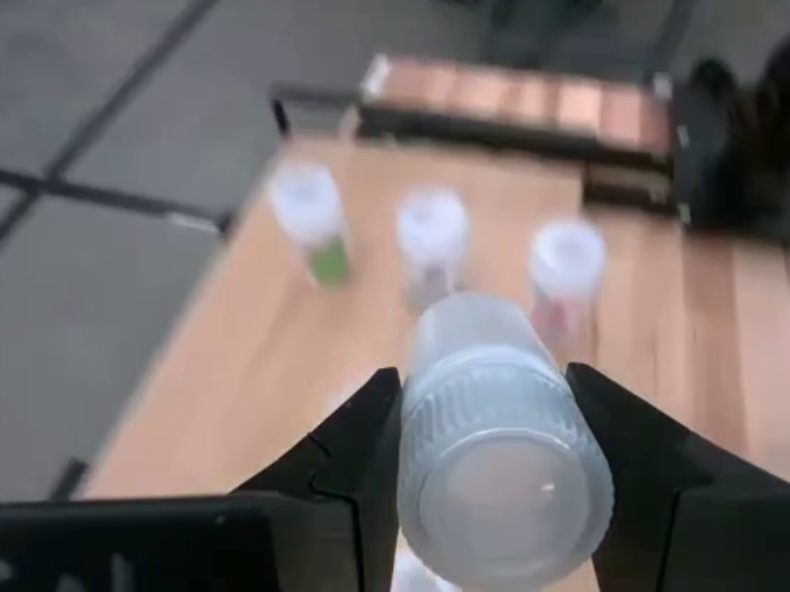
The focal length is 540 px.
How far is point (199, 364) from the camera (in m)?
0.26
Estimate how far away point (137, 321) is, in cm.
136.6
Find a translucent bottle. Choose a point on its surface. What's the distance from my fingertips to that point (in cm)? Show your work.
Where the fingertips would meet: at (477, 395), depth ≈ 11.0 cm
Translucent bottle: at (506, 482), depth ≈ 7.7 cm
Forward = object depth - fingertip depth = 7.7 - 11.0 = -3.3 cm
Right of the fingertips ≈ 0.1 cm
Down from the fingertips ≈ 0.7 cm
Total distance = sqrt(forward^2 + right^2 + down^2) = sqrt((-3.3)^2 + 0.1^2 + 0.7^2) = 3.4 cm
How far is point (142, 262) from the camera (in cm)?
147.3
